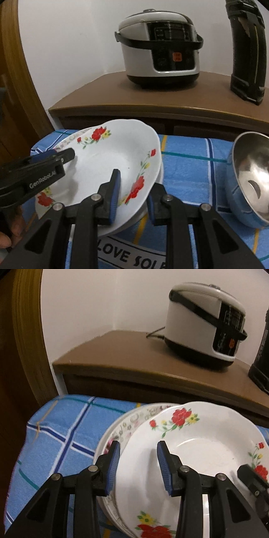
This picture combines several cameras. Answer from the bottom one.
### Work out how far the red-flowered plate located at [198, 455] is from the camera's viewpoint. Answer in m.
0.123 m

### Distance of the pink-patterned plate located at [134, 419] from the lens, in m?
0.142 m

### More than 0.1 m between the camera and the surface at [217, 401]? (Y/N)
Y

